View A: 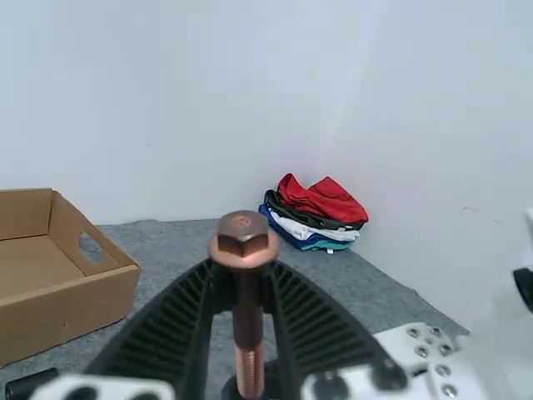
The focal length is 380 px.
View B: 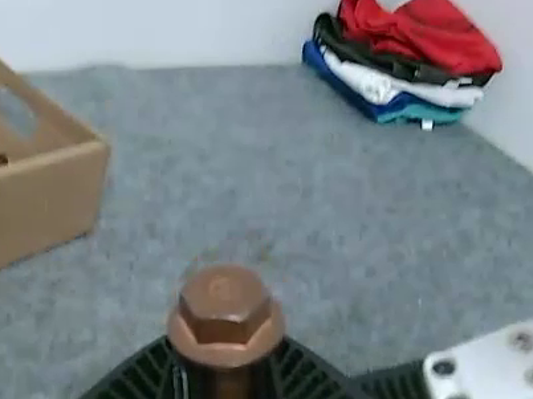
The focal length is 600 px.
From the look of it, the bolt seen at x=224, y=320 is 11.0 cm from the camera.
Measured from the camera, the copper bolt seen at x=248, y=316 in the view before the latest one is 13.2 cm away.
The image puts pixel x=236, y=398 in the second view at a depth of 11.7 cm.
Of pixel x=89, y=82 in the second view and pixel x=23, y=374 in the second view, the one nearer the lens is pixel x=23, y=374 in the second view.
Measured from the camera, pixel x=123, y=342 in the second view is 31.6 cm away.
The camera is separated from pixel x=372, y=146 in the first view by 77.7 cm.
